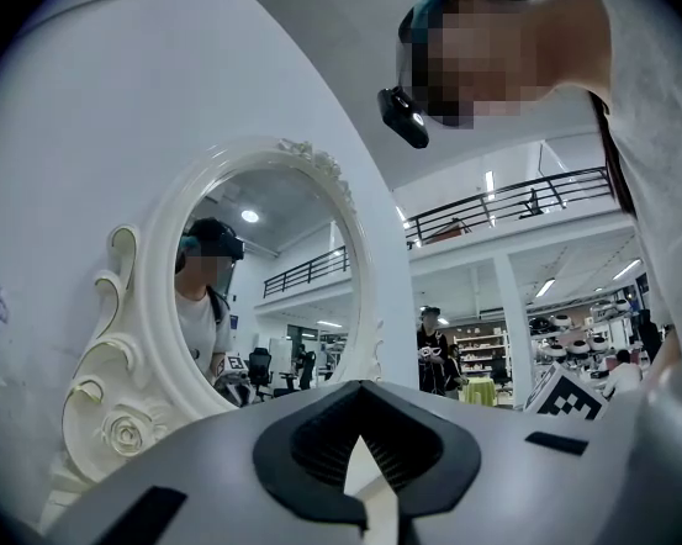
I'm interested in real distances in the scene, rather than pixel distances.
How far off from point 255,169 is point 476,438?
0.508 meters

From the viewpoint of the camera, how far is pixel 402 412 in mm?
63

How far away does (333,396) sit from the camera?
8.2 centimetres

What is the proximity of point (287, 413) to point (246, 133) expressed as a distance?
18.87 inches

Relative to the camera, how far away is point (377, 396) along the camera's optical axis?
80 mm

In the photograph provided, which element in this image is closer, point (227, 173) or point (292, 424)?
point (292, 424)

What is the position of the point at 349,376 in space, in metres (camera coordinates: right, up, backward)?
(0.018, -0.251, -0.408)

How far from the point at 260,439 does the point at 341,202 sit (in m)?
0.590

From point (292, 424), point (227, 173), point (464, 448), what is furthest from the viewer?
point (227, 173)

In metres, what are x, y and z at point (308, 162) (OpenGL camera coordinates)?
(-0.092, 0.306, -0.480)

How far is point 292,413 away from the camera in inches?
2.55

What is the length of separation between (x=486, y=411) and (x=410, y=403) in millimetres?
34

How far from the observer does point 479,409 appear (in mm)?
55

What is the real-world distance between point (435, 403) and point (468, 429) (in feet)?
0.071

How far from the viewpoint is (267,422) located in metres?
0.058

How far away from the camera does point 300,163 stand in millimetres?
469

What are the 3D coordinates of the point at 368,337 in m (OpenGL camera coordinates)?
(0.076, -0.186, -0.508)

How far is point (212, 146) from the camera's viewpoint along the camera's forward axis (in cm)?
27.1

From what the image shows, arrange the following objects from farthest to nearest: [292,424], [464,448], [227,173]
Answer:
[227,173] > [292,424] > [464,448]

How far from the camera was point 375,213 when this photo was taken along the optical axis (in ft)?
2.855

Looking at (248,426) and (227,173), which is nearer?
(248,426)

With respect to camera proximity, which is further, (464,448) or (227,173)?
(227,173)
